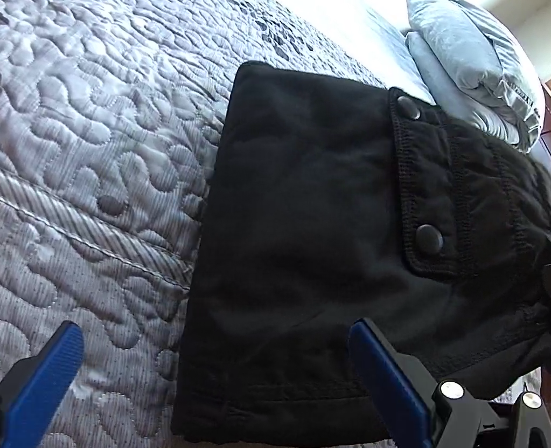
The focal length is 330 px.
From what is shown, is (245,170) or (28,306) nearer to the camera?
(28,306)

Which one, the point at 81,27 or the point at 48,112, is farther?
the point at 81,27

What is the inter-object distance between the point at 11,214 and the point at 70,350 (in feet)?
0.283

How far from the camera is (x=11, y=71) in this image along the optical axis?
13.7 centimetres

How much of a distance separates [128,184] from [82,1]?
0.615ft

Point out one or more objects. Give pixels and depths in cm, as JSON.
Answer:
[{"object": "grey quilted bed", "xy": [0, 183], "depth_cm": 12.5}]

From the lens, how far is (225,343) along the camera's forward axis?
0.140m

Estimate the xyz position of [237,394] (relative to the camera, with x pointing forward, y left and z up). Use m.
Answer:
(0.133, 0.014, -0.076)

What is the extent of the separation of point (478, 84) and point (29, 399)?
4.295 feet

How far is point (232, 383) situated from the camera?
135mm

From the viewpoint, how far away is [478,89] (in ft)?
3.167

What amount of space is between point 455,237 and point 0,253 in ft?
0.866

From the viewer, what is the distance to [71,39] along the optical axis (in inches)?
7.05

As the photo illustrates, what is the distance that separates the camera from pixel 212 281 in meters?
0.153

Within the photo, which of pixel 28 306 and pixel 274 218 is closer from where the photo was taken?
pixel 28 306

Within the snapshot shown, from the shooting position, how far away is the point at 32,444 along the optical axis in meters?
0.053

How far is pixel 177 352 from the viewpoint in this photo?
167 mm

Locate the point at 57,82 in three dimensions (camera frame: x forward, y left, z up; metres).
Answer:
(0.161, 0.133, 0.091)
